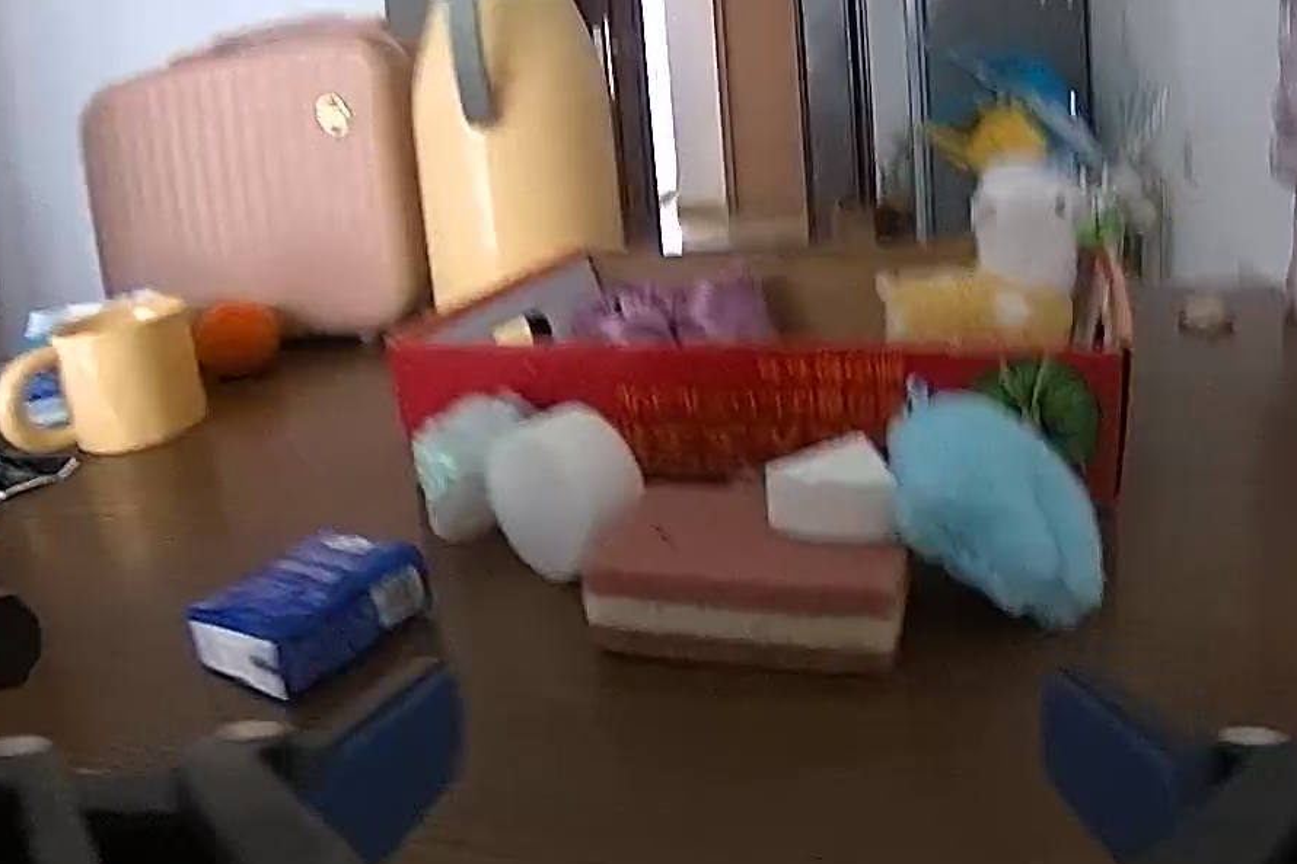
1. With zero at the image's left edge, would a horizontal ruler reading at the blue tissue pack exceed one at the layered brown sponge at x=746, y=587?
No
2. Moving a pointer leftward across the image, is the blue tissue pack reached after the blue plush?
Yes
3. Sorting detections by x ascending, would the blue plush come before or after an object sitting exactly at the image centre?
After
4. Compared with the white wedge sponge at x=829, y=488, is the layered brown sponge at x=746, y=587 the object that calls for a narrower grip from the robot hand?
No
